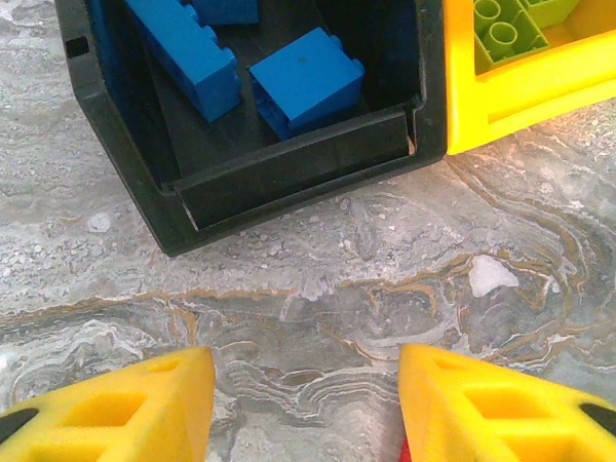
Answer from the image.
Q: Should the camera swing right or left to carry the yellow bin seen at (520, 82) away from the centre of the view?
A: left
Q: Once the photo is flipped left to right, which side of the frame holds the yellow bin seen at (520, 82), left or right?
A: left
